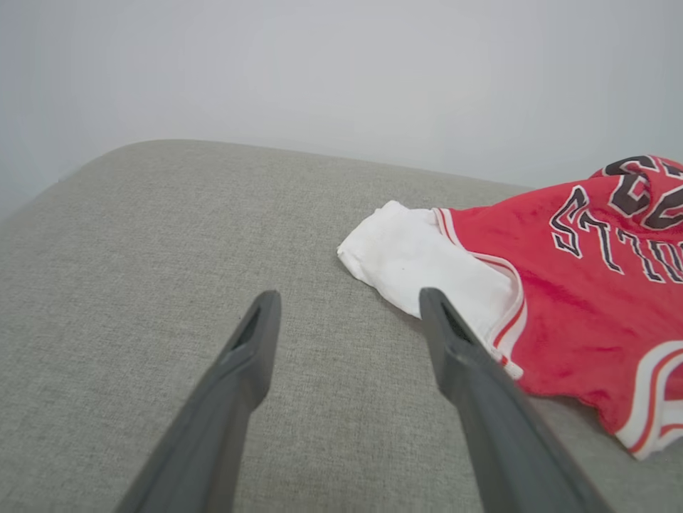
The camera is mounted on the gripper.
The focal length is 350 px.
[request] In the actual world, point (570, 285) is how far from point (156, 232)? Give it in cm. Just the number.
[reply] 31.9
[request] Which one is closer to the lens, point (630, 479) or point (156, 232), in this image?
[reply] point (630, 479)
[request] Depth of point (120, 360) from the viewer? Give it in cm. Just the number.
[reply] 20.2
